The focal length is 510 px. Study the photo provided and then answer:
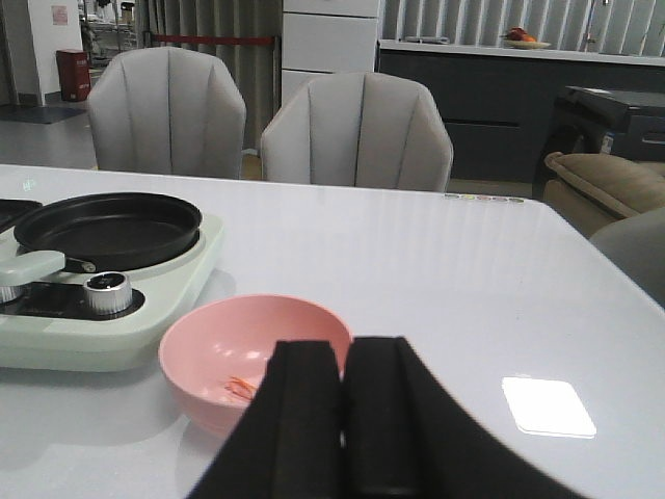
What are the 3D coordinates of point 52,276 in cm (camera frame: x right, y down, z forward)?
(-22.4, 3.1, 41.7)

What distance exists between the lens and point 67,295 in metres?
0.39

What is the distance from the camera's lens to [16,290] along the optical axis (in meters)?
0.38

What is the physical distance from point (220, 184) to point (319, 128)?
1.682 feet

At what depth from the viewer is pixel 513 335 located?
0.49 metres

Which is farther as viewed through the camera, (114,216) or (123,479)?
(114,216)

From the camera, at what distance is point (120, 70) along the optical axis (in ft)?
5.40

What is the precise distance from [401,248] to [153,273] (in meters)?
0.34

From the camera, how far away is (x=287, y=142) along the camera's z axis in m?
1.29

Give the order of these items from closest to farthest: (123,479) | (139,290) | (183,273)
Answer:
(123,479), (139,290), (183,273)

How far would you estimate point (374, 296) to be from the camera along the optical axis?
21.51 inches

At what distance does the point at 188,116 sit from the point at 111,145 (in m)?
0.26

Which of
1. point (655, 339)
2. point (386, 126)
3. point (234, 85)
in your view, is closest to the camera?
point (655, 339)

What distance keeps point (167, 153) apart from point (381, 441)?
1.80 m

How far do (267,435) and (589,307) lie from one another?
0.56 m

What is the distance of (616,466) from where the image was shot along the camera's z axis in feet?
1.15

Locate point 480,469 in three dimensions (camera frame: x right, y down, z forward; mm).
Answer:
(20, 31, 70)

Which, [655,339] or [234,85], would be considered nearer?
[655,339]

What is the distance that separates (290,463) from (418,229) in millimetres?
678

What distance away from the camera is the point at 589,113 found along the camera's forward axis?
1854 mm

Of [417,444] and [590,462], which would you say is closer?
[417,444]

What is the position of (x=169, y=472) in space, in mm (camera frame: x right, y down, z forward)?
(-100, 147, 322)

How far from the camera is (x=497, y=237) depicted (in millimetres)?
721
